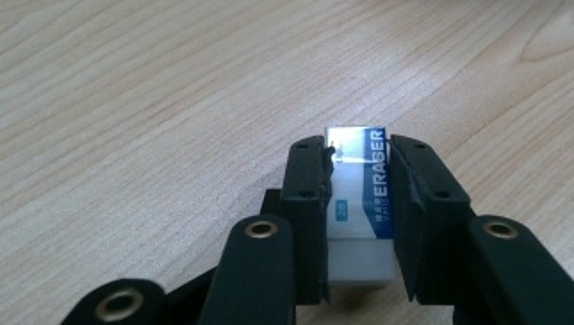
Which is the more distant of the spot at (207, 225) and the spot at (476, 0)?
The spot at (476, 0)

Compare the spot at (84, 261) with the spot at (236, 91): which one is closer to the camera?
The spot at (84, 261)

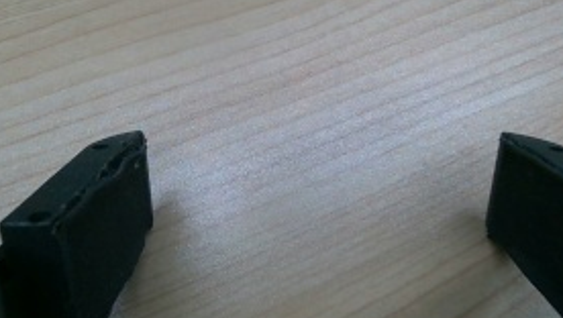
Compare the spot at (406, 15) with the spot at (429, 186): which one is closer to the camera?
The spot at (429, 186)

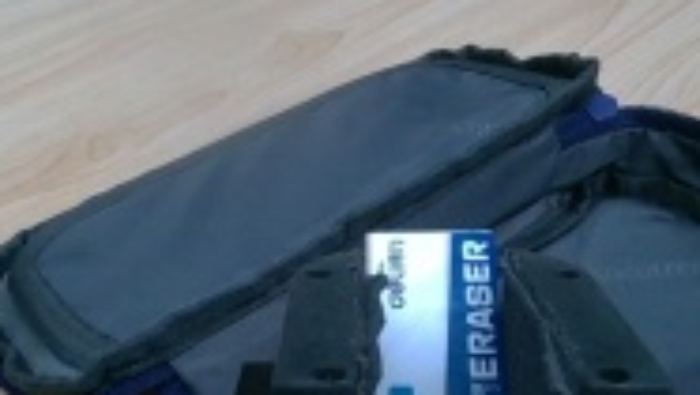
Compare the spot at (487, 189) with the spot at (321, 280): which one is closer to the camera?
The spot at (321, 280)

